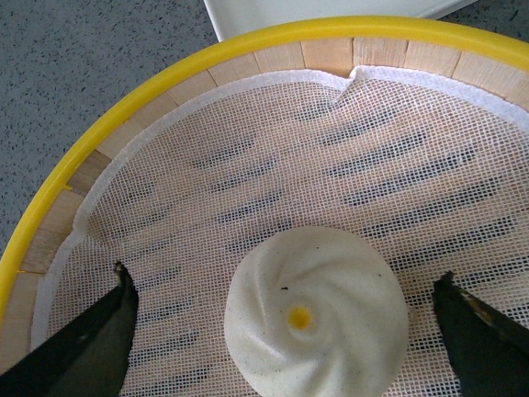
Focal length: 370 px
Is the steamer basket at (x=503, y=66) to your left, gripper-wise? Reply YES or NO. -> NO
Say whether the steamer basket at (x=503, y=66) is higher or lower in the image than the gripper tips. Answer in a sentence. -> In the image, the steamer basket at (x=503, y=66) appears higher than the gripper tips.
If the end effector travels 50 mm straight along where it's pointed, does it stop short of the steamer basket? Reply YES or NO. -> NO
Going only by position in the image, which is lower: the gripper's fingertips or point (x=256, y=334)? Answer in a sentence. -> Point (x=256, y=334) is lower in the image.
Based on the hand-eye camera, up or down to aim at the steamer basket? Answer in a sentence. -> Seen from the hand camera, aiming at the steamer basket calls for a shift up.
